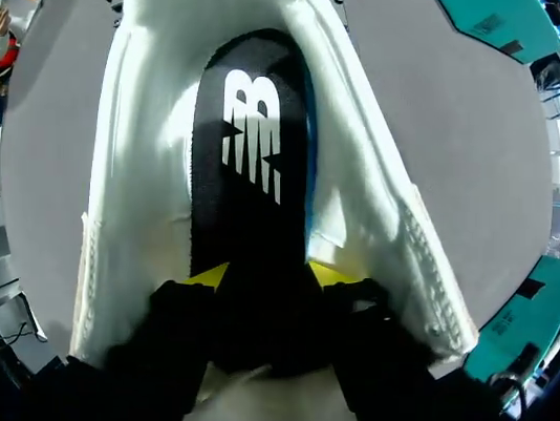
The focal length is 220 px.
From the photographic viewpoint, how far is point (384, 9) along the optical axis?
0.12 metres

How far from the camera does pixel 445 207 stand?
0.489 feet

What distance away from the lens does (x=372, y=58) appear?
0.425 ft

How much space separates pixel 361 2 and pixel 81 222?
306 mm

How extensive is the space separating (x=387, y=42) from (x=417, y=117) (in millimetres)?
68

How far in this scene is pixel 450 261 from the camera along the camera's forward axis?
0.16 meters

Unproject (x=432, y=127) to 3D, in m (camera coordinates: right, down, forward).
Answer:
(0.125, -0.062, 0.140)

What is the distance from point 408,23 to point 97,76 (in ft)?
0.94

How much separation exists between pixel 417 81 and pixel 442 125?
0.138 feet

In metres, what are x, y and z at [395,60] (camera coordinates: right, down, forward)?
(0.097, -0.117, 0.131)

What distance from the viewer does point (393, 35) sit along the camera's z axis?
12.8 centimetres

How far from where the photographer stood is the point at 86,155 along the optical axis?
0.12m

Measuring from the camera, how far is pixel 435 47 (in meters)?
0.13

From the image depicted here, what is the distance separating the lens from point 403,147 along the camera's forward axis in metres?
0.14

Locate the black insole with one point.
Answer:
(249, 152)
